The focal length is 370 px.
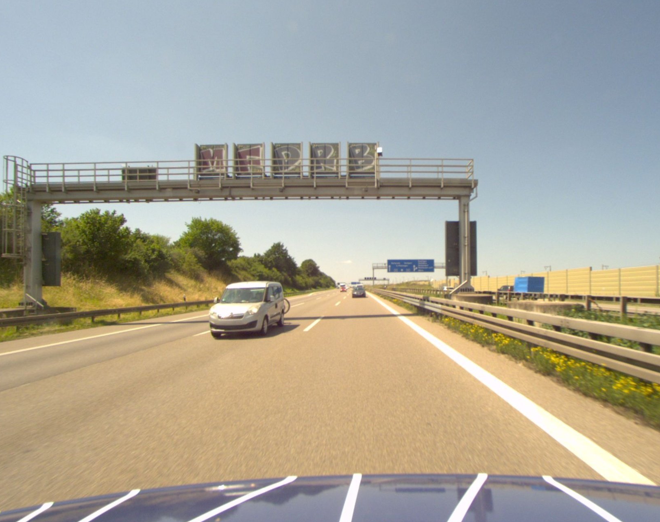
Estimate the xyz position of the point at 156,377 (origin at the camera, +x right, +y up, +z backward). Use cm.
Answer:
(-337, -231, -741)

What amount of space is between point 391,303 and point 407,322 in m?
15.9

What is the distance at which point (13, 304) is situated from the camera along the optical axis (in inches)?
747

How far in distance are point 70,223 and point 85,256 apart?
464 centimetres

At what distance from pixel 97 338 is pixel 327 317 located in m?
10.0

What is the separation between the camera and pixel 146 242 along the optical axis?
4325 centimetres

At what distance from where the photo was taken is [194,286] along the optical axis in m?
42.1

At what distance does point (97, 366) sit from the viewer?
28.7 ft

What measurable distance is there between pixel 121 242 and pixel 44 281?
12047 millimetres

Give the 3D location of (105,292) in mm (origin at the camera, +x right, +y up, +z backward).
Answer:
(-16060, -2432, -28097)

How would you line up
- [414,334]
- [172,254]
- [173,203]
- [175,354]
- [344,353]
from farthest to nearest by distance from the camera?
1. [172,254]
2. [173,203]
3. [414,334]
4. [175,354]
5. [344,353]

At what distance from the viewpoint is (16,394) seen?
21.6ft

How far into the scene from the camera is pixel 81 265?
28731 mm

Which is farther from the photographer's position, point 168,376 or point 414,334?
point 414,334

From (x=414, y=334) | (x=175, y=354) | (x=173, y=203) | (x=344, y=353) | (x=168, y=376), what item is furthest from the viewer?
(x=173, y=203)

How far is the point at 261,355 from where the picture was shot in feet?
30.2

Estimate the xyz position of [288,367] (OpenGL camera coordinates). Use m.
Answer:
(-0.85, -2.24, -7.71)

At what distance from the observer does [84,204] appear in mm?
19638

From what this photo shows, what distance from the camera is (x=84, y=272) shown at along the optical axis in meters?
28.4

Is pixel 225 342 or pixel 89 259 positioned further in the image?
pixel 89 259

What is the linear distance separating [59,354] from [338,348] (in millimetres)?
7934

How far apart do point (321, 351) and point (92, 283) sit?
25.2 meters
